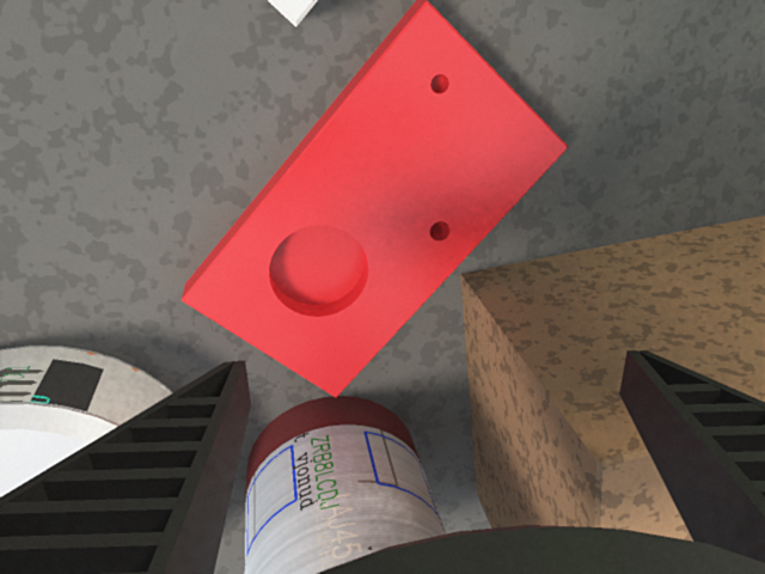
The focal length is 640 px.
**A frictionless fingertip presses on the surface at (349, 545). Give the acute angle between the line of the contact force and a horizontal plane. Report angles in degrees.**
approx. 0°

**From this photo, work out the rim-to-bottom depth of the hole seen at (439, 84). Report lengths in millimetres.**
approx. 5 mm

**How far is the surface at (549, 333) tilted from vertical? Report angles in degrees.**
approx. 0°

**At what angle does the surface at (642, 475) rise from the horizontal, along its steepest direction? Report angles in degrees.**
approx. 0°

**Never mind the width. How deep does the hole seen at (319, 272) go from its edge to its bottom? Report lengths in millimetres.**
approx. 7 mm

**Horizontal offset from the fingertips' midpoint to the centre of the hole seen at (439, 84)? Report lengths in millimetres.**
approx. 42 mm

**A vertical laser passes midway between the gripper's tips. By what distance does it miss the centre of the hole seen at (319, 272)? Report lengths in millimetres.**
approx. 16 mm

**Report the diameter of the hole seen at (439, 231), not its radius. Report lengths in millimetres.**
approx. 6 mm

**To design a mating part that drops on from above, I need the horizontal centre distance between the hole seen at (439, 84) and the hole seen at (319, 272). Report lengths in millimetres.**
approx. 56 mm

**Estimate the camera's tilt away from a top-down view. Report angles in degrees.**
approx. 27°

